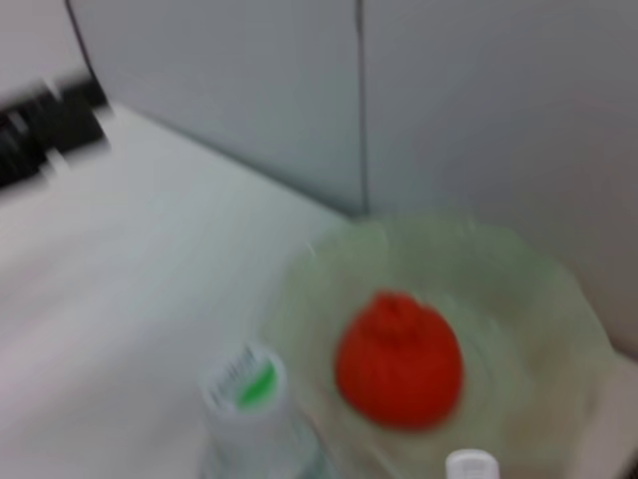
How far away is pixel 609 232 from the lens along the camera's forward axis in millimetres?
404

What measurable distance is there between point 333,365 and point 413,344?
72 millimetres

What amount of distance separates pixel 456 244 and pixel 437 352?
0.121 metres

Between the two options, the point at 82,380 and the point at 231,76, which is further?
the point at 231,76

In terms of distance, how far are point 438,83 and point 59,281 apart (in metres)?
0.367

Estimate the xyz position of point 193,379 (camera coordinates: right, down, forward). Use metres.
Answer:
(-0.097, 0.102, 0.447)

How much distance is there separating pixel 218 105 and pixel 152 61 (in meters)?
0.098

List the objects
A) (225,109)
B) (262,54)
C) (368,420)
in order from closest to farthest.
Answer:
(368,420) < (262,54) < (225,109)

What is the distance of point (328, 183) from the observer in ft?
1.862

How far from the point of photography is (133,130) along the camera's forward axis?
0.739m

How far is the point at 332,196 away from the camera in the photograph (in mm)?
574

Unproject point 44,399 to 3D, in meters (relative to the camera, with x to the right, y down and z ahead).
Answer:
(-0.205, 0.116, 0.444)

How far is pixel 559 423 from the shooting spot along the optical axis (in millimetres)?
385

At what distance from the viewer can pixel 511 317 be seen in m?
0.441

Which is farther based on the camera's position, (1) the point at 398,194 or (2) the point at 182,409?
(1) the point at 398,194

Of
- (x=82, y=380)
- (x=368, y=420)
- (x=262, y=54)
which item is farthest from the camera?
(x=262, y=54)

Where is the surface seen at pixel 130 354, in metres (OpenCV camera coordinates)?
(-0.152, 0.088, 0.471)

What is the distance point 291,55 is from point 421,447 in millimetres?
323

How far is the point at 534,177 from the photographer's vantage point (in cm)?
41.9

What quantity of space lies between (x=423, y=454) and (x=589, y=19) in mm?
275

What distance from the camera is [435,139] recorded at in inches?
18.01

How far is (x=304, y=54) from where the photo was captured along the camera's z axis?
49.6 centimetres
